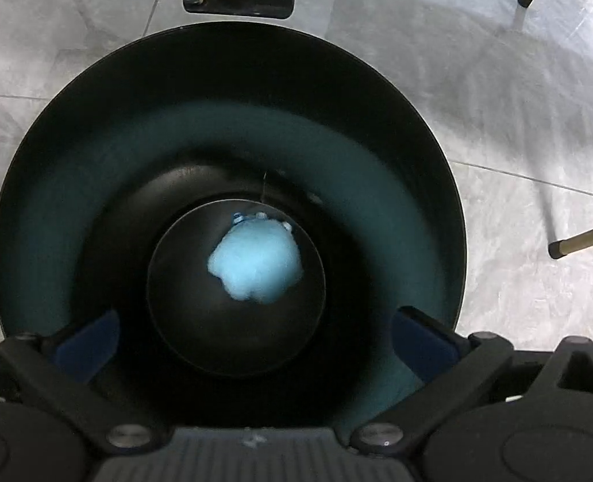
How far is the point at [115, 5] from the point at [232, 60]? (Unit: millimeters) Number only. 426
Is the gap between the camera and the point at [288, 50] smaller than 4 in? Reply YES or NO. NO
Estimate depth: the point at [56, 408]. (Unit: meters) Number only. 0.065
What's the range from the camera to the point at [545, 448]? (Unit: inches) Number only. 2.2
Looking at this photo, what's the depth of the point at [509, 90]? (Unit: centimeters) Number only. 53.6
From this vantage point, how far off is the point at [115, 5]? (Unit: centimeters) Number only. 48.8
